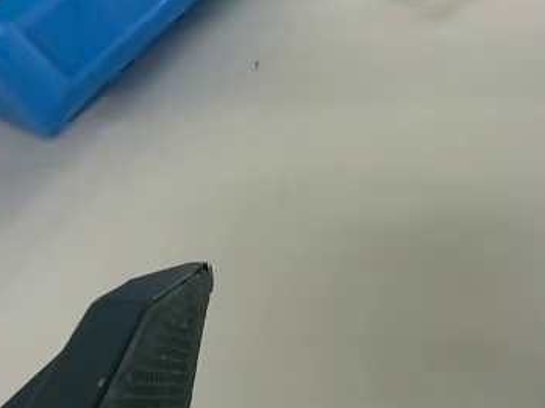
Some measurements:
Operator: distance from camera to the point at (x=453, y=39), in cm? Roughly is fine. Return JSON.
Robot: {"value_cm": 25}
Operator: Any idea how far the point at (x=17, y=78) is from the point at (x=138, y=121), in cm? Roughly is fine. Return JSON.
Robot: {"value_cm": 5}
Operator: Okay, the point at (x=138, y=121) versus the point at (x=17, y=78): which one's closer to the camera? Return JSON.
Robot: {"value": "point at (x=17, y=78)"}
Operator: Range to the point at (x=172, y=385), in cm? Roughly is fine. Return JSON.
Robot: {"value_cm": 8}
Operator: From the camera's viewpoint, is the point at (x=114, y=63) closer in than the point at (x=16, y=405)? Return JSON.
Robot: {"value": false}
